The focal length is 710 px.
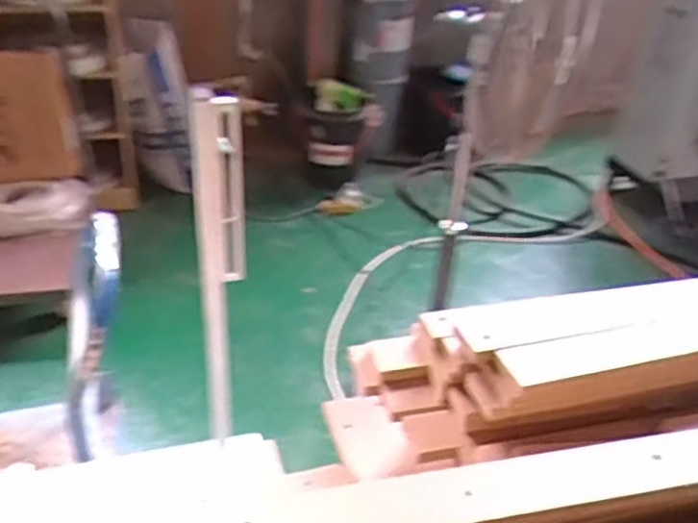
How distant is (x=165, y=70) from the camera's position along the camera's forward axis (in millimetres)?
2575

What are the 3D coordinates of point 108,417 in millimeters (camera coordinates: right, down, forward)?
(-563, 365, 1653)

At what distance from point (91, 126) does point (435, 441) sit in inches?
85.14

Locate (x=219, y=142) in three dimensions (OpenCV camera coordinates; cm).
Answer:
(-22.5, -20.7, 123.2)

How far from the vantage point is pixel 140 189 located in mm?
2738

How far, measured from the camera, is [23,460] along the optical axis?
158.4 cm

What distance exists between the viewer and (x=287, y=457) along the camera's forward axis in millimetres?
2053

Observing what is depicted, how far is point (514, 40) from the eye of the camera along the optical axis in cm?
141.2

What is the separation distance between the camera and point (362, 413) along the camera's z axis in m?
1.092

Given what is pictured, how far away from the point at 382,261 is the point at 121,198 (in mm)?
1018

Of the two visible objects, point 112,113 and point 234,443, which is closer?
point 234,443

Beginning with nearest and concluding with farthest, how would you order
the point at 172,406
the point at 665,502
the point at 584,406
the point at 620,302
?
the point at 665,502
the point at 584,406
the point at 620,302
the point at 172,406

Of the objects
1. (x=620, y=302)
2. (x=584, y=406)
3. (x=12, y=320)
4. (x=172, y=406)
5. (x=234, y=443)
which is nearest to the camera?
(x=584, y=406)

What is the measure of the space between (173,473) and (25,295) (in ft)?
3.513

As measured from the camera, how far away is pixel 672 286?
3.186 feet

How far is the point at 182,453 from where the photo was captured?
152.7 centimetres

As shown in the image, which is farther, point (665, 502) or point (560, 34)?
point (560, 34)

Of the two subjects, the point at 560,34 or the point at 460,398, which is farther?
the point at 560,34

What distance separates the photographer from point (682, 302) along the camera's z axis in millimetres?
1011

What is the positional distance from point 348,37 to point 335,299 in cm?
111.2

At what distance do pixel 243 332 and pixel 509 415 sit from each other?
4.820 ft

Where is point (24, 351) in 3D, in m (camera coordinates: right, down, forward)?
(-0.987, 0.273, 2.150)

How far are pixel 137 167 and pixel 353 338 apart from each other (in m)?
1.128
